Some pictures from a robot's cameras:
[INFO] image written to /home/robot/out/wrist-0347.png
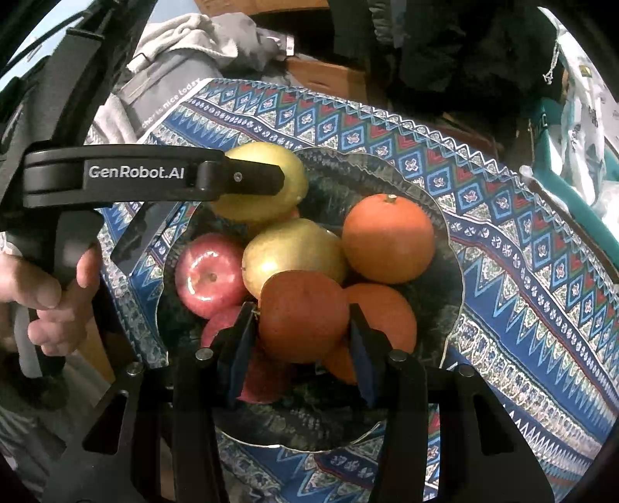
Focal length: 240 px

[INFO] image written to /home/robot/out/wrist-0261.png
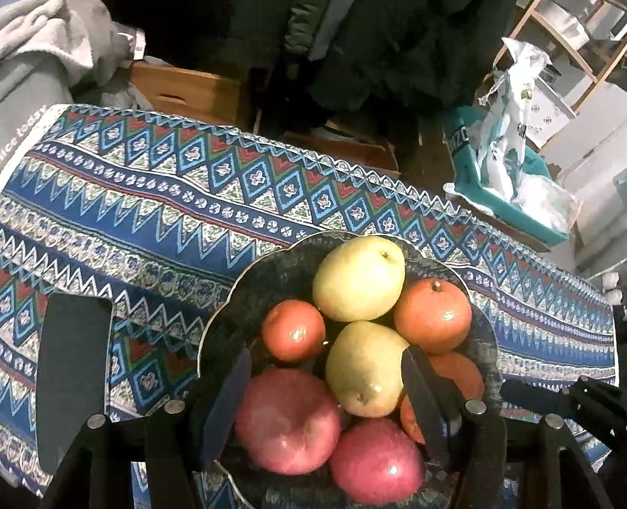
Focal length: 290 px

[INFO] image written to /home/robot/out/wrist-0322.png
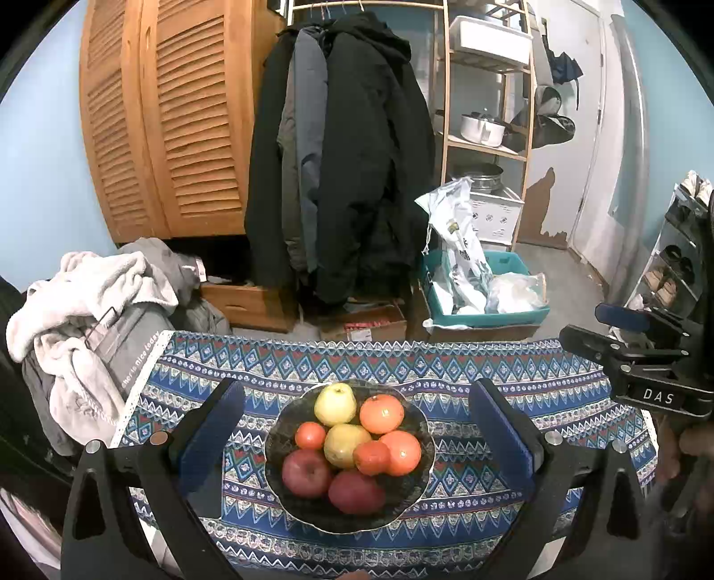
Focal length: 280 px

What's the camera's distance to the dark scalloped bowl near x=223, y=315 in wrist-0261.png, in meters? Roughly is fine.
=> 0.19
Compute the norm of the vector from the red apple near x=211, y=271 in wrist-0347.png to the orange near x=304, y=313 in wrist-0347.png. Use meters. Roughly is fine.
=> 0.10
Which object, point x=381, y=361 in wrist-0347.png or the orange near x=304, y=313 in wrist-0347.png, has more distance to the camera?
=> orange near x=304, y=313 in wrist-0347.png
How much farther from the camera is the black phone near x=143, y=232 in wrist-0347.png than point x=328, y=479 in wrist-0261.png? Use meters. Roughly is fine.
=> 0.10
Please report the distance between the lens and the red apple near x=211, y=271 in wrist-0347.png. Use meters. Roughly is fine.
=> 0.17
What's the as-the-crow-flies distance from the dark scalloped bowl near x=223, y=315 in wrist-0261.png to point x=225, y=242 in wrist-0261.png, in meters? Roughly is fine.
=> 0.08
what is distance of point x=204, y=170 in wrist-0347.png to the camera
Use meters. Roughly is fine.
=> 0.07
